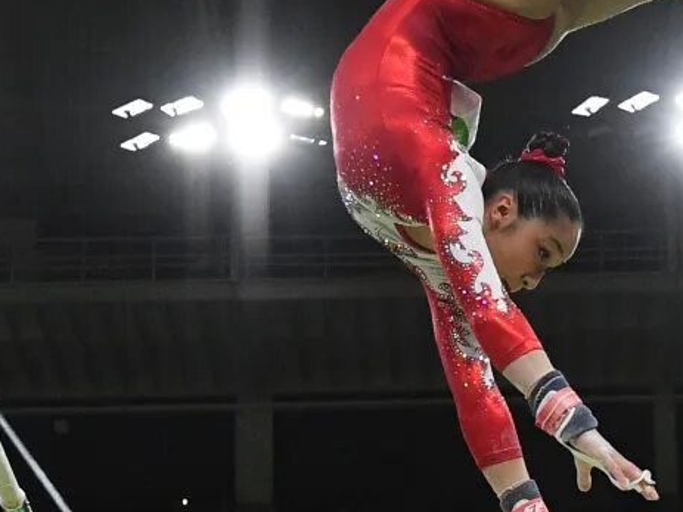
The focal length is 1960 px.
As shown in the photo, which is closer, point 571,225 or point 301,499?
point 571,225

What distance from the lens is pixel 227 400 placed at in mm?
18952

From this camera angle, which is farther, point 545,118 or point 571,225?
point 545,118

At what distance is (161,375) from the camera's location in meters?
18.5

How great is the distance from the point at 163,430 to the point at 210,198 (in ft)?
9.57

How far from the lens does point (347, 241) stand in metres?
17.6

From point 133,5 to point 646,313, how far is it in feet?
17.3

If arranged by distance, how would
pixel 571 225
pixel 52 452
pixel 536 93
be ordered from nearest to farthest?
pixel 571 225 < pixel 536 93 < pixel 52 452

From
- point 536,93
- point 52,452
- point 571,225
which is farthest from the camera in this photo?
point 52,452

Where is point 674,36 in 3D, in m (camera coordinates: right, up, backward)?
(2.59, 1.71, -15.22)

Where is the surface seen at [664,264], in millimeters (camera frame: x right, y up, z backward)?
(2835, -73, -17126)

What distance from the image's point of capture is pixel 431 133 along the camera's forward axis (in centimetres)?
326

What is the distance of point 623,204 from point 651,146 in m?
1.29

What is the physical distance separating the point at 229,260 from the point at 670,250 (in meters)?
3.81

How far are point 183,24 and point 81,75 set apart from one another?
1.34 m

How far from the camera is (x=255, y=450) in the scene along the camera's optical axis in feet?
60.5

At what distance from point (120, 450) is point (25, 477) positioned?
4.11ft

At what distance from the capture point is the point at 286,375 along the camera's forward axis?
60.8 feet

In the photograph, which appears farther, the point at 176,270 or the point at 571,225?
the point at 176,270

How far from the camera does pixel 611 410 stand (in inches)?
730

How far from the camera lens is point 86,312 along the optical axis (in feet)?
56.6

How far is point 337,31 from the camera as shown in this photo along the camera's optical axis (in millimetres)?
15554

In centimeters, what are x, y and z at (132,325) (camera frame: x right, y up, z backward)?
(-183, -61, -1739)
